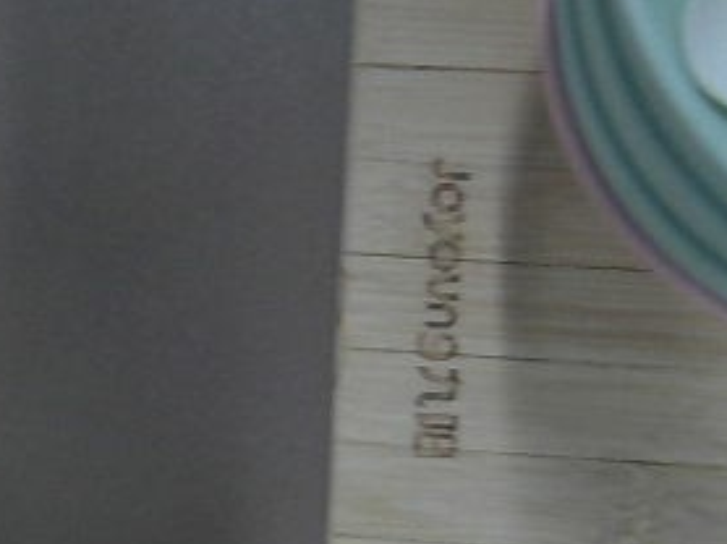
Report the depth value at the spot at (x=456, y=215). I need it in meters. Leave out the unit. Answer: 0.292
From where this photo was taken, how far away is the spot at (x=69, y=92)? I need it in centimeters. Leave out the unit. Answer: 30.8
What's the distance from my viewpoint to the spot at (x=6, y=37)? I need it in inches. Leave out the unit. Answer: 12.1
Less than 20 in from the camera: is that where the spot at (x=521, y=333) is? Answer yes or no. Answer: yes
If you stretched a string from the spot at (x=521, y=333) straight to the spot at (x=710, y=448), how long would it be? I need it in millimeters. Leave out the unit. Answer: 51
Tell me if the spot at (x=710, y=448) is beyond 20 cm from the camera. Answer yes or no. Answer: yes
